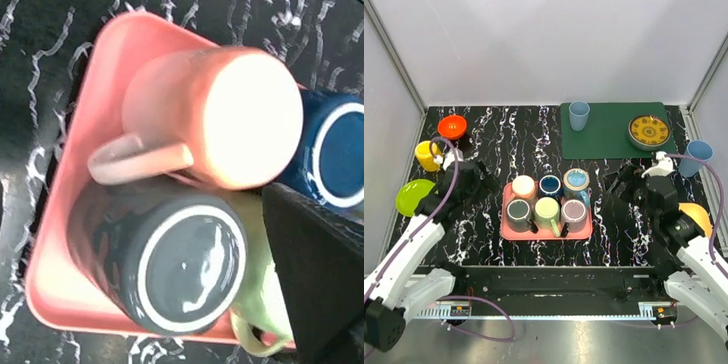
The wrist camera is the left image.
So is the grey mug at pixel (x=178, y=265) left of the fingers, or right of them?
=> From what I can see, right.
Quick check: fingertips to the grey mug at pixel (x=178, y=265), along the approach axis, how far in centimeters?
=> I'd say 2 centimetres.
